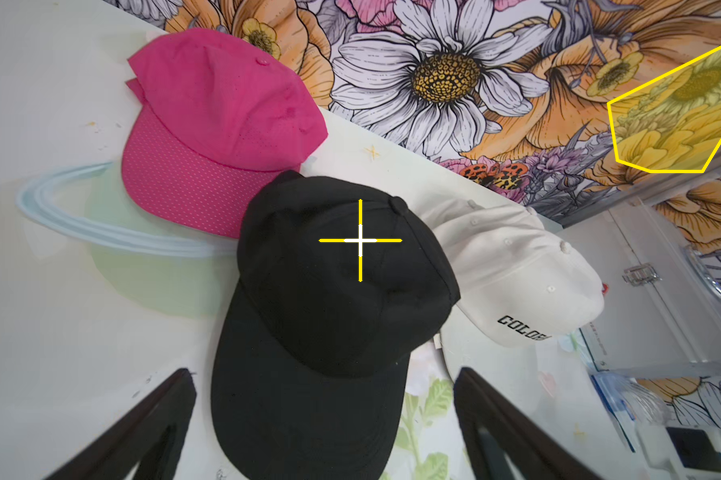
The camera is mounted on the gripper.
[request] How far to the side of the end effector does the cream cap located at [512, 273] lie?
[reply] 0.206 m right.
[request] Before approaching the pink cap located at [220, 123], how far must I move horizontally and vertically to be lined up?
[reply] 0.103 m left / 0.057 m up.
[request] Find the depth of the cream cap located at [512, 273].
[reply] Approx. 0.301 m.
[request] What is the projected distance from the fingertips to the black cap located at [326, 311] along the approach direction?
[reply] Approx. 0.080 m.
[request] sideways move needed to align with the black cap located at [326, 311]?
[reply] 0.001 m left.
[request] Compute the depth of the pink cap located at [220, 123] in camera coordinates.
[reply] Approx. 0.262 m.
